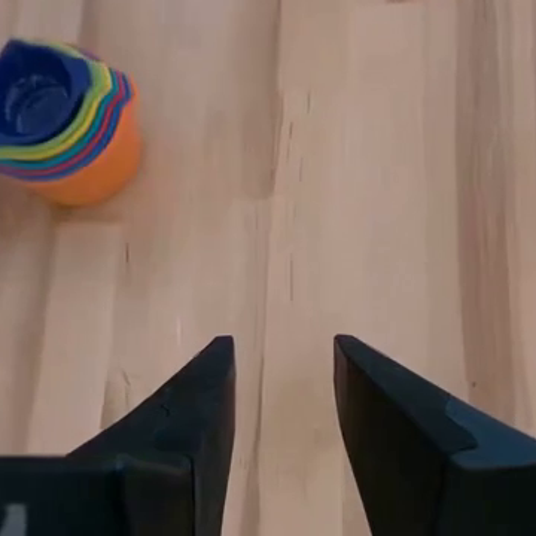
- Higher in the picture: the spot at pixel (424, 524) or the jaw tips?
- The jaw tips.
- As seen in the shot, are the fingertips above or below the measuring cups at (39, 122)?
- Below.
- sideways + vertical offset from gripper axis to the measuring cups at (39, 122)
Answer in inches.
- Left 4.6 inches, up 1.6 inches.
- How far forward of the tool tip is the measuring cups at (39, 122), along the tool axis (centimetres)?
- About 16.4 centimetres.
